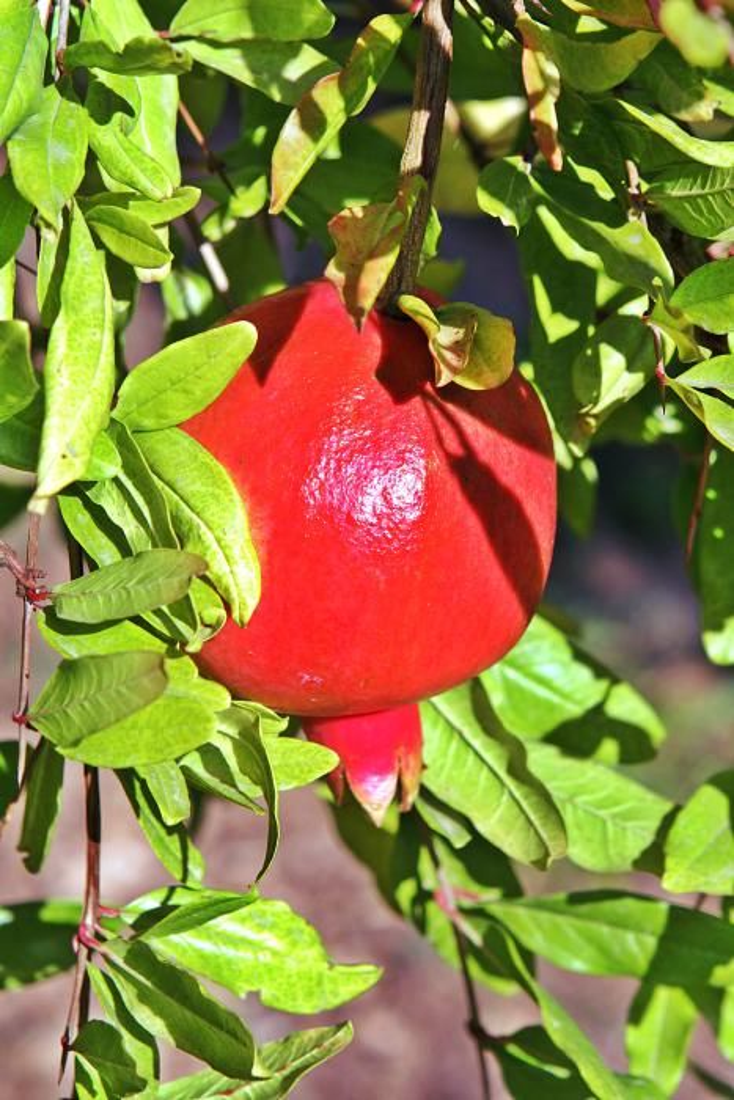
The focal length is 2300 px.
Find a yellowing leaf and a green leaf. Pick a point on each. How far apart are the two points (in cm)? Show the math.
Yellowing leaf: pixel (332, 106), depth ≈ 46.8 cm
Green leaf: pixel (76, 366), depth ≈ 44.7 cm
Gap in the image plane ≈ 7.4 cm
Depth gap = 46.8 - 44.7 = 2.1 cm
Straight-line distance = √(gap in the image plane² + depth gap²) = √(7.4² + 2.1²) = 7.7 cm
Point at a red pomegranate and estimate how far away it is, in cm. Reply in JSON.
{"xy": [376, 513], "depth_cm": 47.2}
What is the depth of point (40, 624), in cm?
48.3
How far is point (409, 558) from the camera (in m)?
0.476
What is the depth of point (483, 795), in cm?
57.2
